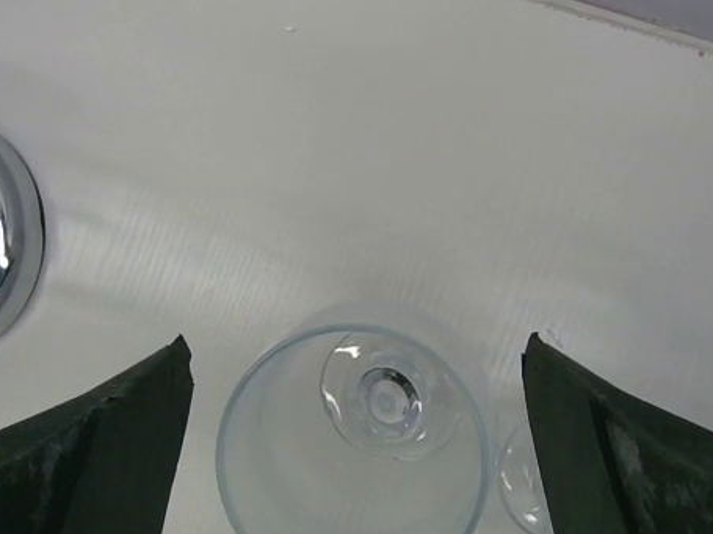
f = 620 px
Query: what depth is the spot at [196, 431] at
Result: 0.338 m.
Query: what depth is the spot at [33, 74] at
Result: 0.371 m.
Query: what depth is the spot at [60, 204] at
Result: 0.361 m.
Query: what depth is the spot at [209, 97] at
Result: 0.356 m.
Query: what depth is the spot at [445, 310] at
Result: 0.327 m.
Query: what depth is the spot at [519, 400] at
Result: 0.317 m.
Query: Depth reading at the spot at [699, 22]?
Result: It's about 0.316 m away.
Query: How far is the spot at [445, 310] located from the spot at [60, 204]?
Result: I'd say 0.229 m.
